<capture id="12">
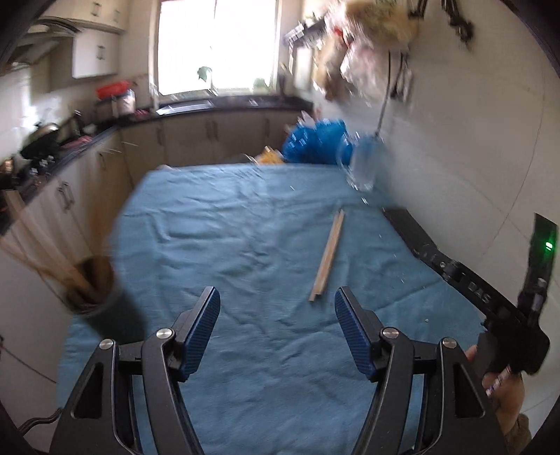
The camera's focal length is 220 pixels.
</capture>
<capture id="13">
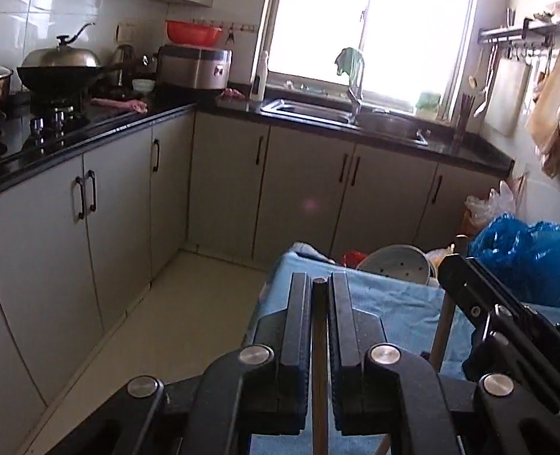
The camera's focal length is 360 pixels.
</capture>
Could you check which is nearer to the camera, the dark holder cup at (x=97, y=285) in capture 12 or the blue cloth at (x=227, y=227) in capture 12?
dark holder cup
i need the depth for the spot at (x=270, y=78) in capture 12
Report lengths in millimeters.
1625
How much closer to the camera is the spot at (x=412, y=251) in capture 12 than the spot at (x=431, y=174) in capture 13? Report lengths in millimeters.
1061
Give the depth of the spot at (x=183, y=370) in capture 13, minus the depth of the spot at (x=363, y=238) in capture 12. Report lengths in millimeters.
797
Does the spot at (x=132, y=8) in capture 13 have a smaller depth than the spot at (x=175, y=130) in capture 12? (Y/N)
N
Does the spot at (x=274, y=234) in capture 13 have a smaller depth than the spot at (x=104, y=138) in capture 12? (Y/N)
N
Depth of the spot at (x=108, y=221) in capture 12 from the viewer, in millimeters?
1102
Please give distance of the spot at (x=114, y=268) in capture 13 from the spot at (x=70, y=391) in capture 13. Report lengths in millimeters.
477
